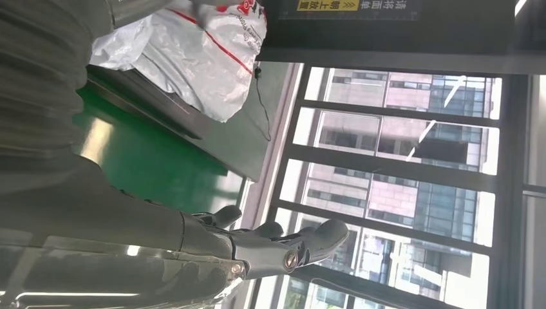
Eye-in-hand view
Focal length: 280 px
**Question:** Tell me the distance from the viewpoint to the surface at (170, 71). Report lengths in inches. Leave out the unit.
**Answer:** 11.7

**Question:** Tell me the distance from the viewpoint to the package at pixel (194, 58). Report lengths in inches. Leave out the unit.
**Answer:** 11.8

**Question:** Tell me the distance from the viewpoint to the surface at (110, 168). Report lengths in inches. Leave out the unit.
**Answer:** 15.0

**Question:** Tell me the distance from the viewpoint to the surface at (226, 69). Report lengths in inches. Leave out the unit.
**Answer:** 12.5

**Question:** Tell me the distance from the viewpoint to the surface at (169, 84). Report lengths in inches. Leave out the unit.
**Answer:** 12.2

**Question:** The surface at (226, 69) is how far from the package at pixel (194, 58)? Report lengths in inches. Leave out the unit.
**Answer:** 1.5

